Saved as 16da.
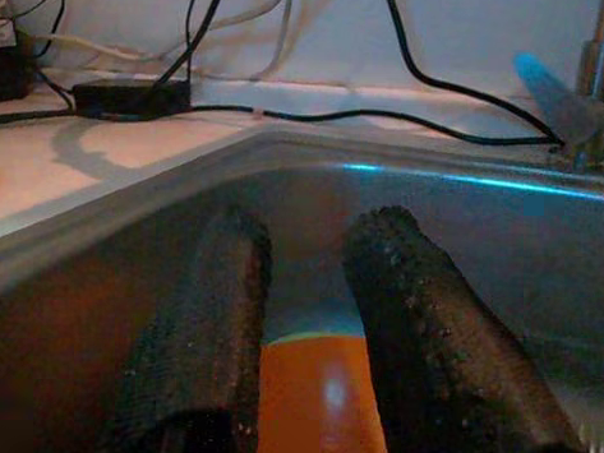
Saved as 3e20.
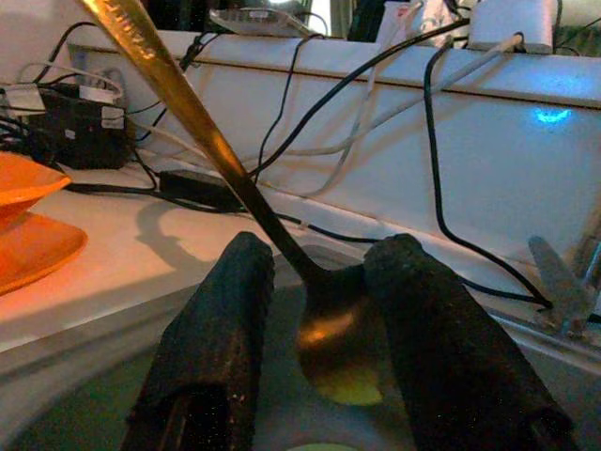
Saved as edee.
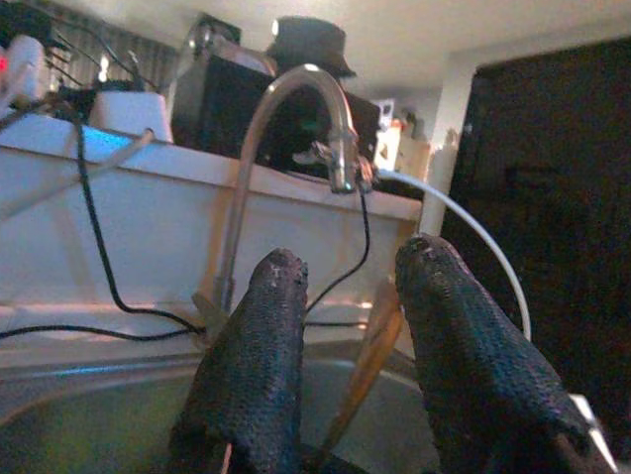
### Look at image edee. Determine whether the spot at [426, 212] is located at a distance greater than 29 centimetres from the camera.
Yes

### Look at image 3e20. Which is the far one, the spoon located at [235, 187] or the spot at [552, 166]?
The spot at [552, 166]

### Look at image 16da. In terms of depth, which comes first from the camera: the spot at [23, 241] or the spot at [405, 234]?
The spot at [405, 234]

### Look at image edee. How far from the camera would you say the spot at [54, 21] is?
42.6 centimetres

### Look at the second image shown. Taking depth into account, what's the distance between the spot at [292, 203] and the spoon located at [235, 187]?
42.5 centimetres

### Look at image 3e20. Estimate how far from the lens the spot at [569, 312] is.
30.4 centimetres

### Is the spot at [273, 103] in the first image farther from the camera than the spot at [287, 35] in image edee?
No

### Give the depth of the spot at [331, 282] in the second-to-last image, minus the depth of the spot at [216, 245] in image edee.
-40.8 centimetres

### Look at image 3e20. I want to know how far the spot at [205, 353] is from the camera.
6.1 centimetres

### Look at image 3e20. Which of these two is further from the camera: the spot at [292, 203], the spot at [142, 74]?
The spot at [292, 203]

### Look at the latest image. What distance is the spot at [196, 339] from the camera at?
49.8 centimetres

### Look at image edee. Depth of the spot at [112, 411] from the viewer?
39.3 centimetres

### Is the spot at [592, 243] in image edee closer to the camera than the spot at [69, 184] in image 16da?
No

